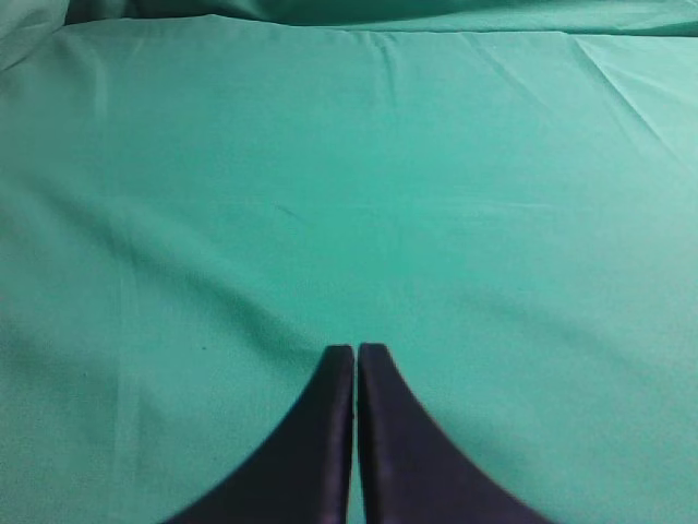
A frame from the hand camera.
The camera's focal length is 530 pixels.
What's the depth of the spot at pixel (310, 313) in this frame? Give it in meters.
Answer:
About 0.280 m
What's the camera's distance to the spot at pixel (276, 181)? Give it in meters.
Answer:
About 0.357 m
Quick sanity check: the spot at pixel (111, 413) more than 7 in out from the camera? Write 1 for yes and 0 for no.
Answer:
1
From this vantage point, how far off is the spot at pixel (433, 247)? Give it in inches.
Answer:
About 12.6 in
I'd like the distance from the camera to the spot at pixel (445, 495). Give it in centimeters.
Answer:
About 6.5 cm
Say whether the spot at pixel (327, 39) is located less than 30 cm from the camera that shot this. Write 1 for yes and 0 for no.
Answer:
0
